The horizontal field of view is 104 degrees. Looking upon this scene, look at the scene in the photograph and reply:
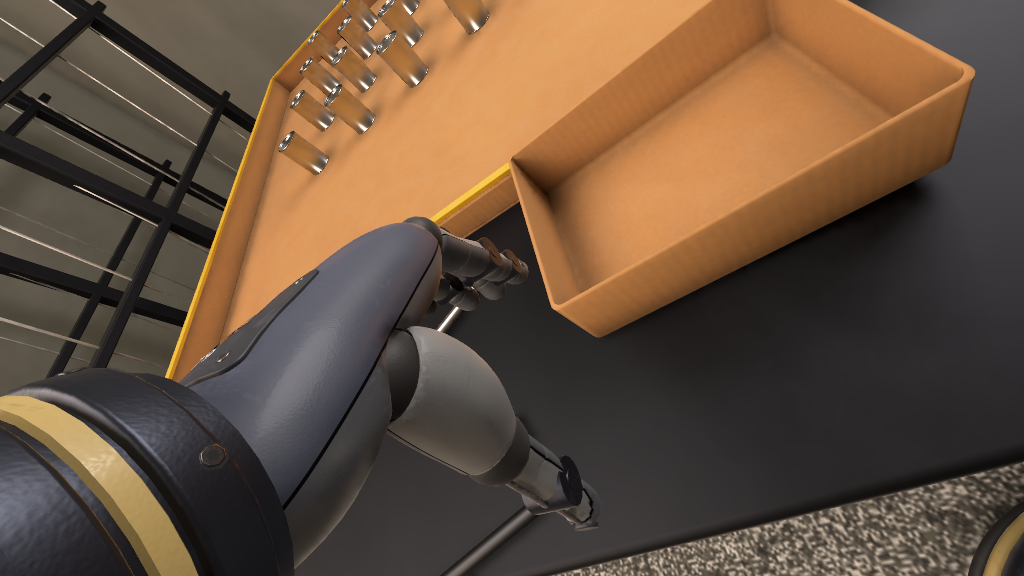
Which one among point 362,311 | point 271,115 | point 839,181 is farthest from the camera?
point 271,115

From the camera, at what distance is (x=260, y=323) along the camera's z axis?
3.47 inches

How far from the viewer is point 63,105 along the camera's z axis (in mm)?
2247

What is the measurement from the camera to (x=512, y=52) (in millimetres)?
795

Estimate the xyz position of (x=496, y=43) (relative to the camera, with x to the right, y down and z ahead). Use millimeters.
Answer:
(-33, -518, 851)

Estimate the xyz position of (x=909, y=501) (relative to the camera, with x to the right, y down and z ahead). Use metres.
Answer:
(0.734, 0.394, 0.742)

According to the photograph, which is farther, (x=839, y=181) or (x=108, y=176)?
(x=108, y=176)

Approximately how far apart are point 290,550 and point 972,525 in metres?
1.10

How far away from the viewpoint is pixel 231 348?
0.271 ft

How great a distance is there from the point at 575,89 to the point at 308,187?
2.804ft

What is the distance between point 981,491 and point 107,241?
3.31m

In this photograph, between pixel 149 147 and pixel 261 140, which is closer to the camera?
pixel 261 140

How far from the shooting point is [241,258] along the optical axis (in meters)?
1.21

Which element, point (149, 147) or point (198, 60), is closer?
point (198, 60)

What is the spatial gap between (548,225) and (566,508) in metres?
0.39

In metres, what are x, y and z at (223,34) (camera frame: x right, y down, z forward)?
(-1.651, -1.451, 2.300)

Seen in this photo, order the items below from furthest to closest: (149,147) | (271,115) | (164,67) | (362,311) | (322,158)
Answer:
(149,147) → (164,67) → (271,115) → (322,158) → (362,311)

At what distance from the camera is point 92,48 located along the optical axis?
7.348 ft

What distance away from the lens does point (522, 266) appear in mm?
216

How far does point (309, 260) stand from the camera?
93.5 centimetres

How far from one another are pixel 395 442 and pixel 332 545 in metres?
0.15

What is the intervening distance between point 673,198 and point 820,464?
0.28 m

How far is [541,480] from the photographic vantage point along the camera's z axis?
0.13 meters
